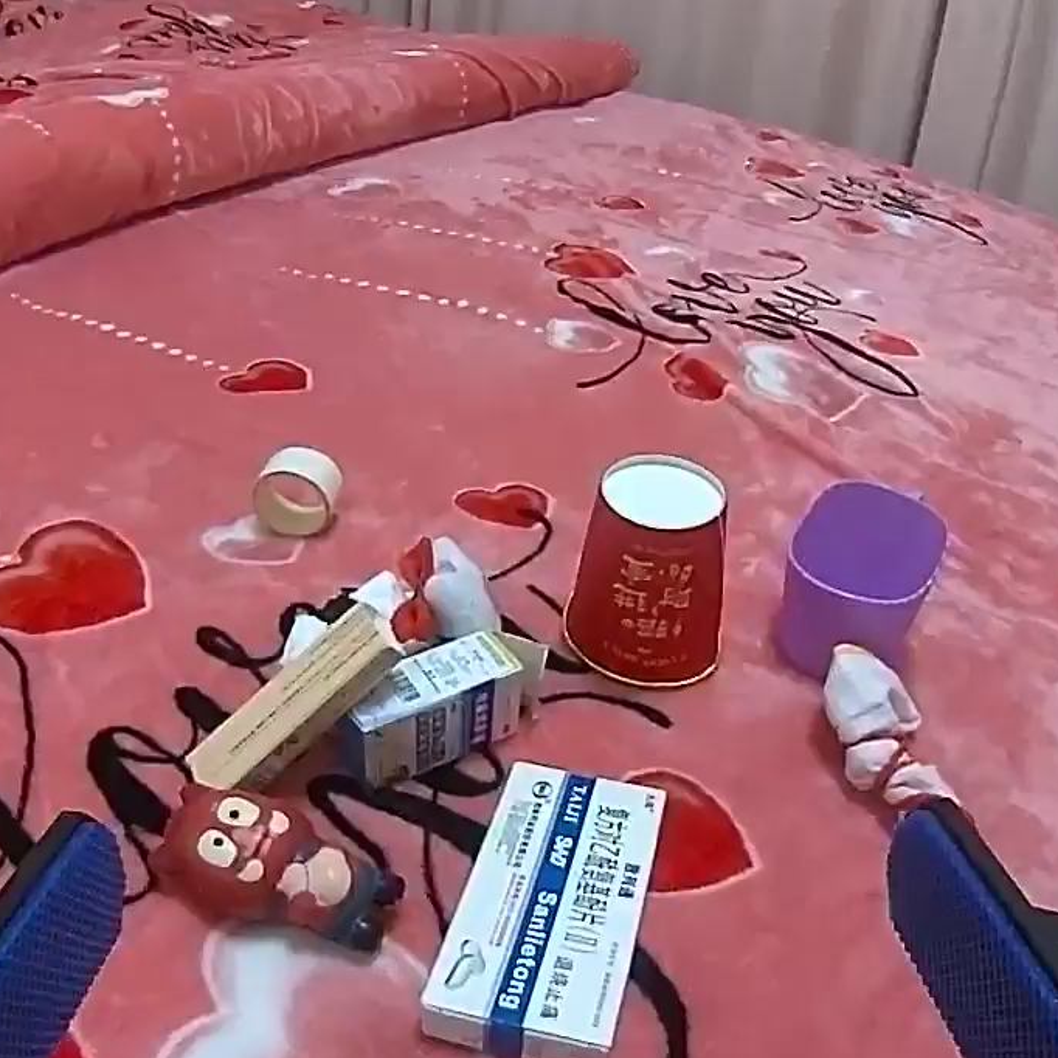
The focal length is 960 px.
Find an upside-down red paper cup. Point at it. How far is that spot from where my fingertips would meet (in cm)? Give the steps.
Where the fingertips would meet: at (497, 821), depth ≈ 13.1 cm
Upside-down red paper cup: at (652, 577), depth ≈ 37.0 cm
Forward = object depth − fingertip depth = 37.0 − 13.1 = 23.9 cm
Right of the fingertips ≈ 6.0 cm
Down from the fingertips ≈ -3.2 cm
Total distance = √(forward² + right² + down²) = √(23.9² + 6.0² + (-3.2)²) = 24.8 cm
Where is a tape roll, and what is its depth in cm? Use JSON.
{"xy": [300, 492], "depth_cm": 46.7}
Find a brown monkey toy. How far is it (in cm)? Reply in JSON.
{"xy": [269, 854], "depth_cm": 28.5}
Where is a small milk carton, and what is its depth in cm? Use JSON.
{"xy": [439, 722], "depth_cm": 34.9}
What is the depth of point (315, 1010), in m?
0.269
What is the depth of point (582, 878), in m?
0.298
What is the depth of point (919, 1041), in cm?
26.7
